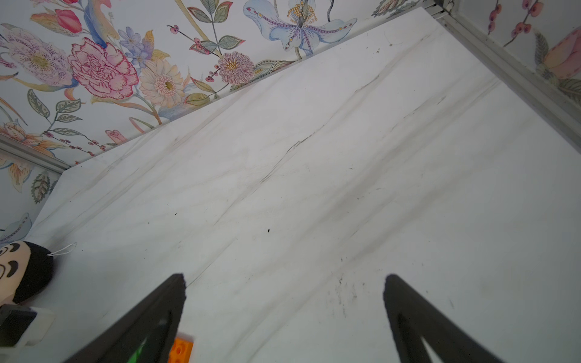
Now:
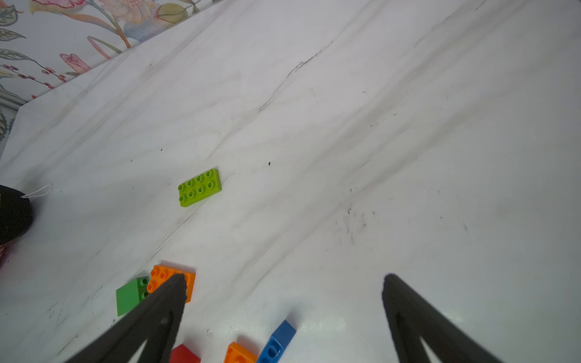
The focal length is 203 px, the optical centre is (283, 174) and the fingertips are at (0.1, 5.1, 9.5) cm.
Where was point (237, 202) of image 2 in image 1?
[238, 267]
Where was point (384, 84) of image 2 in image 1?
[368, 162]
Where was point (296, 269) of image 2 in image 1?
[290, 342]
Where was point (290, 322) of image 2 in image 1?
out of view
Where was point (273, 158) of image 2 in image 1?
[272, 225]
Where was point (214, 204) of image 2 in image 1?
[216, 269]
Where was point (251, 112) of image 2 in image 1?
[255, 183]
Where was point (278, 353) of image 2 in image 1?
out of view
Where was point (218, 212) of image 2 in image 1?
[219, 277]
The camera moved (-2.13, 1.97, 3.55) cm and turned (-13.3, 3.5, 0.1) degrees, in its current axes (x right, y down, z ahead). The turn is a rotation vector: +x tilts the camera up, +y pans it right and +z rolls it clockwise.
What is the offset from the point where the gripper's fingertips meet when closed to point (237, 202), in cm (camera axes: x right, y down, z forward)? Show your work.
Same point in image 1: (238, 267)
Lens distortion: small, but non-square pixels can throw off triangulation
Depth ≈ 27.1 cm
Right of the camera ≈ -6.1 cm
Down from the camera ≈ 3.5 cm
From the fingertips = (right, down, depth) - fingertips = (-6.1, 3.5, 27.1) - (0.1, 5.1, 9.5) = (-6.2, -1.6, 17.6) cm
Between the fingers? no
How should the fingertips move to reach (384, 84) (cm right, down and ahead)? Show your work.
Same point in image 1: (368, 162)
Lens distortion: small, but non-square pixels can throw off triangulation
Depth ≈ 25.1 cm
Right of the camera ≈ 12.5 cm
Down from the camera ≈ -10.3 cm
From the fingertips = (right, down, depth) - fingertips = (12.5, -10.3, 25.1) - (0.1, 5.1, 9.5) = (12.4, -15.4, 15.6) cm
Between the fingers? no
